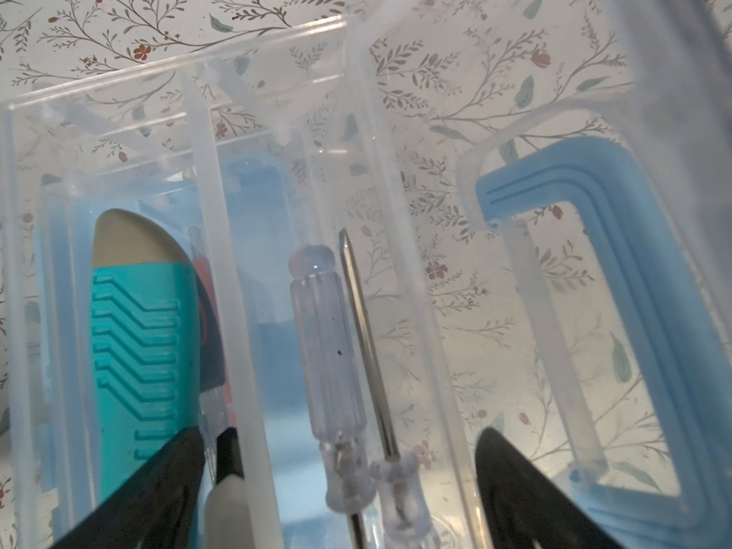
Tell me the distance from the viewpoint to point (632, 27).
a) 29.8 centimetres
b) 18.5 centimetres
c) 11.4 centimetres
a
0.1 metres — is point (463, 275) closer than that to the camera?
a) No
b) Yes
a
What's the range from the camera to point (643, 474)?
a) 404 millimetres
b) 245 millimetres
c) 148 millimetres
b
